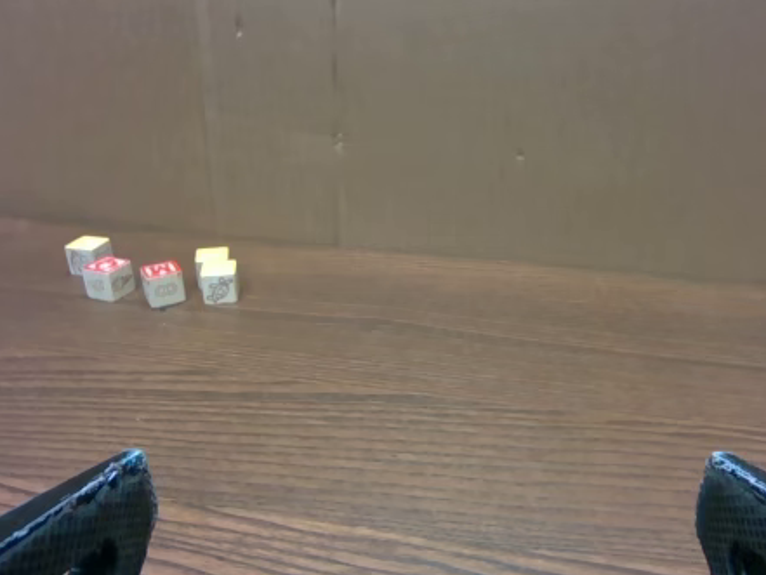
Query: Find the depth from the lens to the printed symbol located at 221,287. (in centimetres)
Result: 51.0cm, roughly.
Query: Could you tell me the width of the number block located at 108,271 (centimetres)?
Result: About 4.1cm, judging by the image.
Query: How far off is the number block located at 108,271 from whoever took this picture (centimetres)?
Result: Looks like 50.2cm.
